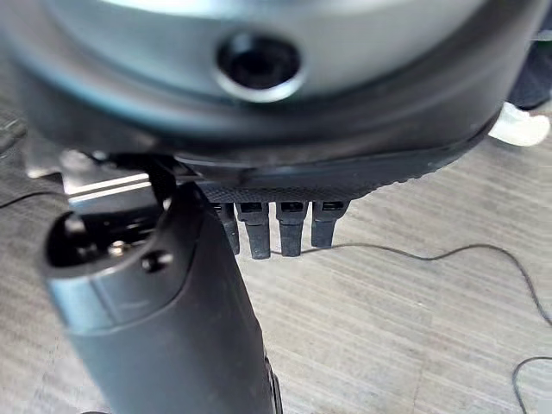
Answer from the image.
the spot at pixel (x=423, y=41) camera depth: 4.3 cm
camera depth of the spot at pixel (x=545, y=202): 64.8 cm
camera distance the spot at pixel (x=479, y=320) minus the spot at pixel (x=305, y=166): 52.8 cm
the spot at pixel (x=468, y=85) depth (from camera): 5.0 cm
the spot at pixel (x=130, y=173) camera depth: 5.5 cm
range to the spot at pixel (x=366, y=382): 57.2 cm
